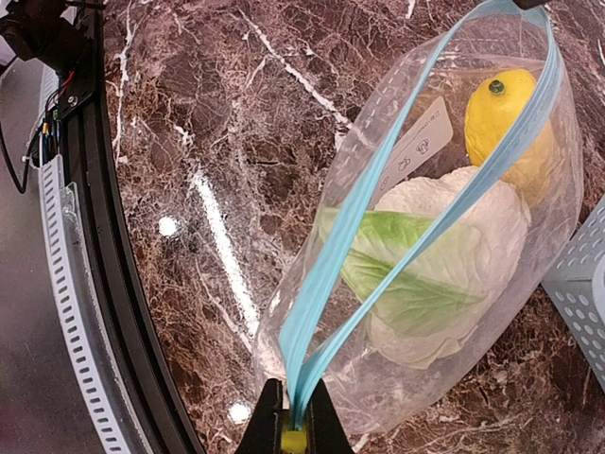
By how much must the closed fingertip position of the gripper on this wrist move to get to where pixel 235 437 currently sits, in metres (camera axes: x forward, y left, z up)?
(0.128, 0.047, -0.117)

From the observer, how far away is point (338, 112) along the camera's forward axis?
0.810 ft

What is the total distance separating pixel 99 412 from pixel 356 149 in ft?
1.13

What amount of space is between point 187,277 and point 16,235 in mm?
282

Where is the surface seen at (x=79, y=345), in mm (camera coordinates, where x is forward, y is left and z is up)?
(265, 217, -120)

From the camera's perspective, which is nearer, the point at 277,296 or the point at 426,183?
the point at 426,183

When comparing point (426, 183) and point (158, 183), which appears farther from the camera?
point (158, 183)

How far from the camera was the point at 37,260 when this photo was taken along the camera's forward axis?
11.64 inches

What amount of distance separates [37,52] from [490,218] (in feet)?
1.50

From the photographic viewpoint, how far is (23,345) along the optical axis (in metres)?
0.29

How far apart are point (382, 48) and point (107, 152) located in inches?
11.35

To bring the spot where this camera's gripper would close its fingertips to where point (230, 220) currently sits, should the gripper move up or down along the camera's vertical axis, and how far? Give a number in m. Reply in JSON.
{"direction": "up", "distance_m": 0.057}

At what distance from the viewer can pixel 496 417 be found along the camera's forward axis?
18.2cm

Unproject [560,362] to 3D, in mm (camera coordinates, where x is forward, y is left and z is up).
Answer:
(177, -207, -105)

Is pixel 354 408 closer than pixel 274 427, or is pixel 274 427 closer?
pixel 274 427

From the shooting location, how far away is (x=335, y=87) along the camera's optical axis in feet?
0.82

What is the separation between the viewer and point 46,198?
30.6 cm

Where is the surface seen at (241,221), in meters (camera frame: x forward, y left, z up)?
(0.249, 0.040, 0.005)

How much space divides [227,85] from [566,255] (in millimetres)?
313

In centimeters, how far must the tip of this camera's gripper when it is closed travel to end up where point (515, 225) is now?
12.1

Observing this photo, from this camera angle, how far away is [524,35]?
0.730ft

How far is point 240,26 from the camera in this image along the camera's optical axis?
0.29 meters

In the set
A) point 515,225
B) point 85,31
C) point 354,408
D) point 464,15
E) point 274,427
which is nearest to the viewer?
point 274,427

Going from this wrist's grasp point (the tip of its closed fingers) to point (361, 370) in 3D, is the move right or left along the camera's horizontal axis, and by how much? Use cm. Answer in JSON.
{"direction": "right", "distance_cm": 4.7}

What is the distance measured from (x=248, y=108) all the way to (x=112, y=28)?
279mm

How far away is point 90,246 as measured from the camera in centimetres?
27.9

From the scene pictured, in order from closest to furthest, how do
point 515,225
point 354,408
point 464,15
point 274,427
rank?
1. point 274,427
2. point 515,225
3. point 354,408
4. point 464,15
